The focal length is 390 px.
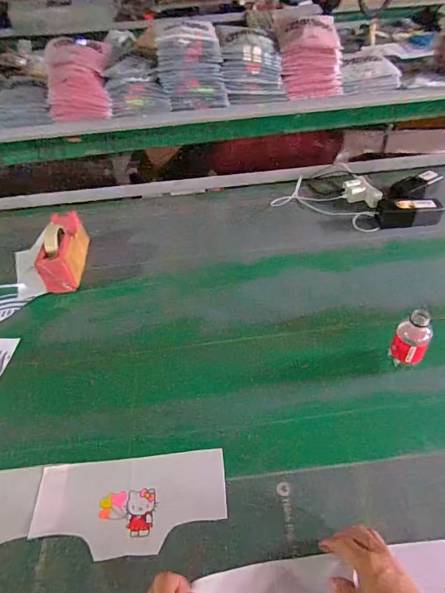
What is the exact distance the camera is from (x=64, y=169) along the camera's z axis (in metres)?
1.677

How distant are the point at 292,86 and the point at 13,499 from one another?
161.3cm

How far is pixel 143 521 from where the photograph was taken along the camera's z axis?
57.6 cm

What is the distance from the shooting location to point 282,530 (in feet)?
1.856

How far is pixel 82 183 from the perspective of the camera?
1.731m

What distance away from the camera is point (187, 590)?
0.448 metres

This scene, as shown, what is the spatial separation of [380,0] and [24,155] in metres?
1.900

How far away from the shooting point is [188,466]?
2.049 ft

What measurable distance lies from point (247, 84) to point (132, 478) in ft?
4.840

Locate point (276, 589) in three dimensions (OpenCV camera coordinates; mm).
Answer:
(69, 374, 502)

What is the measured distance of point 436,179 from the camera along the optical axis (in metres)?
1.058

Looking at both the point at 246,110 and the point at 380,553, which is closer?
the point at 380,553

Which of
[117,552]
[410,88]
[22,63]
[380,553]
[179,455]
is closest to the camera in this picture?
[380,553]

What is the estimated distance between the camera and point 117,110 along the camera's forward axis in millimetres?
1602

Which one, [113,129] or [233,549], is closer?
[233,549]

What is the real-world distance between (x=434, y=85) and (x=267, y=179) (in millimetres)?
933

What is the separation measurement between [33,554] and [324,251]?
0.786 metres

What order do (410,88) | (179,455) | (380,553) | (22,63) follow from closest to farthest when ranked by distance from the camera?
1. (380,553)
2. (179,455)
3. (410,88)
4. (22,63)

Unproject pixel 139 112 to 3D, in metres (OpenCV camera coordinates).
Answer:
(-0.337, -0.752, 1.602)

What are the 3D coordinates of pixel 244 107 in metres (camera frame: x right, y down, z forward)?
(0.090, -0.771, 1.601)

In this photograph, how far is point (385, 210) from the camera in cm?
101.7

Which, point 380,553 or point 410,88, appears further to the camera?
point 410,88

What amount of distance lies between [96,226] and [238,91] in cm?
90.3
